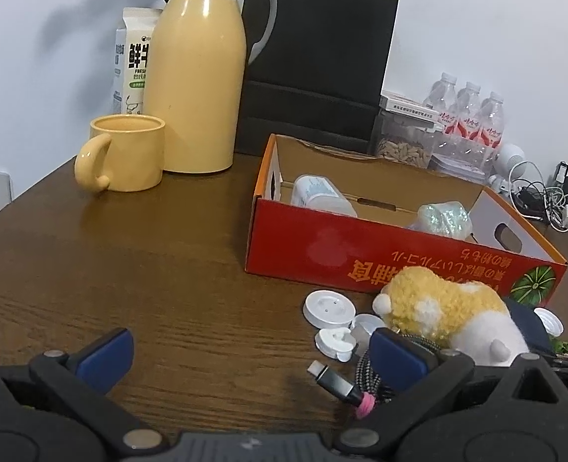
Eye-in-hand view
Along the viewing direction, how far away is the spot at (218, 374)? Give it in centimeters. Around 21.4 centimeters.
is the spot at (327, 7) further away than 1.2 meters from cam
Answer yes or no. no
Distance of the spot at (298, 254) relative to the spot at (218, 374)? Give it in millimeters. Estimated: 123 millimeters.
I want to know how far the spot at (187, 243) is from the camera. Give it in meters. Its depth is about 0.341 meters.
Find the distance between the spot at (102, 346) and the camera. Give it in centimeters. Around 10.6 centimeters.
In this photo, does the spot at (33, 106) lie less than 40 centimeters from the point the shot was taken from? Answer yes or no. no
